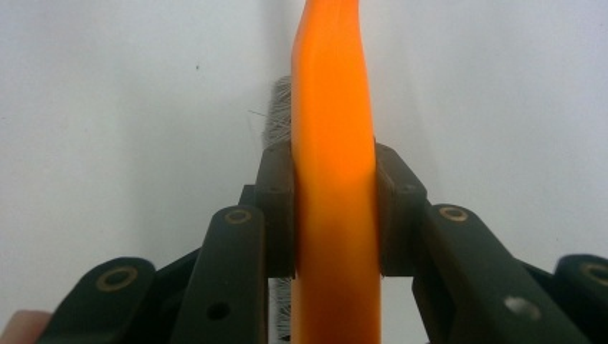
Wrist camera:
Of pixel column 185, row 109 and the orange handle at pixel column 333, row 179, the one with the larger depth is pixel column 185, row 109.
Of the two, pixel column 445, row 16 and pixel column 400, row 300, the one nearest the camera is pixel column 400, row 300.
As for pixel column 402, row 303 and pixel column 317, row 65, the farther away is pixel column 402, row 303.
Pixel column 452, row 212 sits 72 millimeters from the camera.
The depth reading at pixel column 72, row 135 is 151 millimeters.
